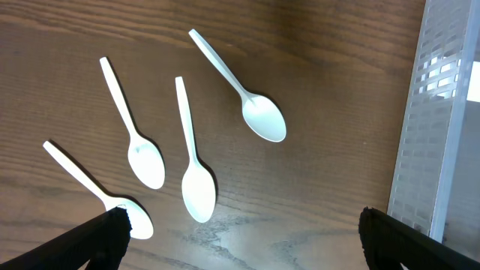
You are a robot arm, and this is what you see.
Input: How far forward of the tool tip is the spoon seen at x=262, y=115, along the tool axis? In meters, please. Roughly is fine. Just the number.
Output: 0.19
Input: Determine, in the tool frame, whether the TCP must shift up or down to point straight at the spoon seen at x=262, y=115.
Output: down
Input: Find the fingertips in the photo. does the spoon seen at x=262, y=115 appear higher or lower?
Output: higher
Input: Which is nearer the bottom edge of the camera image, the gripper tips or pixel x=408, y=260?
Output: pixel x=408, y=260
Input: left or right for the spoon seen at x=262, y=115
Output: right
